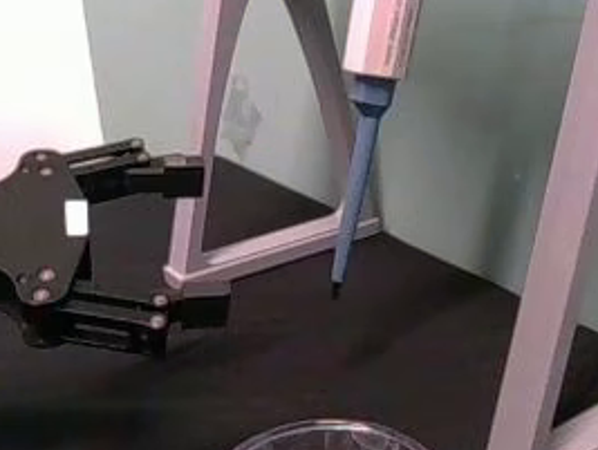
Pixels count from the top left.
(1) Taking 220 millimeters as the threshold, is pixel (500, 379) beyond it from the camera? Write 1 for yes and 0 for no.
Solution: 1
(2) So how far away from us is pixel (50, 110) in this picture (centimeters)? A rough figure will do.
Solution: 108 centimeters from the camera.
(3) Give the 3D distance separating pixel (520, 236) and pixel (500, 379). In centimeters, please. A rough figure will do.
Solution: It's about 12 centimeters.
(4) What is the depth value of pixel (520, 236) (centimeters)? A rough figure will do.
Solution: Around 55 centimeters.
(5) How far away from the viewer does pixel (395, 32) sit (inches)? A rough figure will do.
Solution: The camera is 15 inches from pixel (395, 32).
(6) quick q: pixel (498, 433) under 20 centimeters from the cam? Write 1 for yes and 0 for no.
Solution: 0
